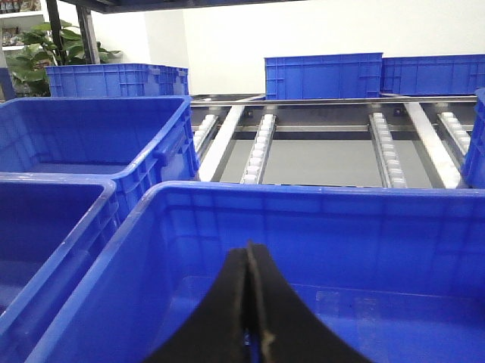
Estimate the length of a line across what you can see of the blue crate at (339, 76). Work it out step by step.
Physical size ~ 39.3 cm
Edge pixels: (266, 79), (380, 74)
Apparent size = sqrt((380 - 266)**2 + (79 - 74)**2) = 114 px
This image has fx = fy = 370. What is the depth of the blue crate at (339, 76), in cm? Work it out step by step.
Depth = focal length * physical size / apparent size = 370 * 39.3 / 114 = 127.6 cm
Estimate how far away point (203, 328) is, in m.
0.072
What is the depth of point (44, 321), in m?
0.347
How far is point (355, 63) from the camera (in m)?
1.278
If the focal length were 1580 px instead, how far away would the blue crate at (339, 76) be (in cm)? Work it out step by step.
Depth = focal length * physical size / apparent size = 1580 * 39.3 / 114 = 544.7 cm
